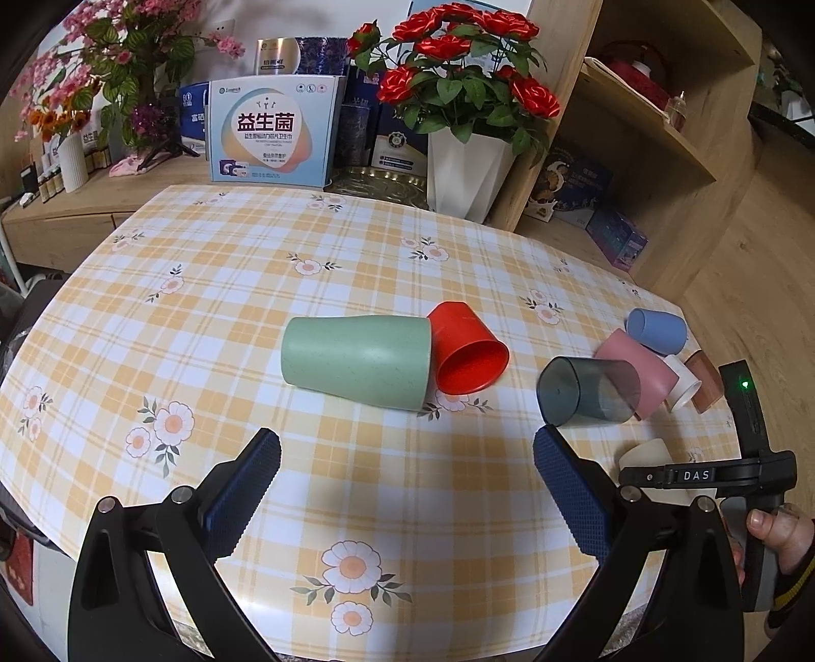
[request] Treated as a south-up map, would the shiny red plastic cup @ (471,359) lie to the north of the faceted white vase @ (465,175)?
[reply] yes
[request] If the blue box @ (270,127) were slid straight up to the top edge of the photo, would it still be in the right half?
[reply] no
[request] Suppose I mirror this picture across its horizontal axis. Would the blue box @ (270,127) then appear on the left or right?
[reply] left
[request] If the photo is trimmed a little at a time from the top, which of the faceted white vase or the shiny red plastic cup @ (471,359) gets cut off first?
[reply] the faceted white vase
[request] If the shiny red plastic cup @ (471,359) and the faceted white vase swapped places, would the shiny red plastic cup @ (471,359) end up closer to the camera than it is now?
[reply] no
